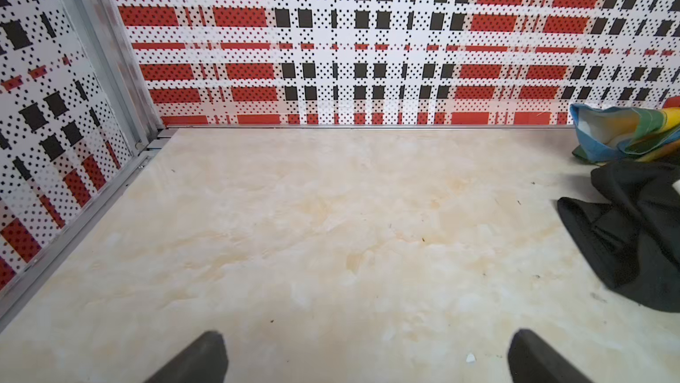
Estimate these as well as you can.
Q1. Is the black cloth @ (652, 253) beyond where the jaws end up after a 80 millimetres advance along their pointing direction? Write 1 for yes and 0 for no.
A1. 1

Q2. Check: the black cloth lies to the left of the end effector? Write 1 for yes and 0 for no.
A2. 0

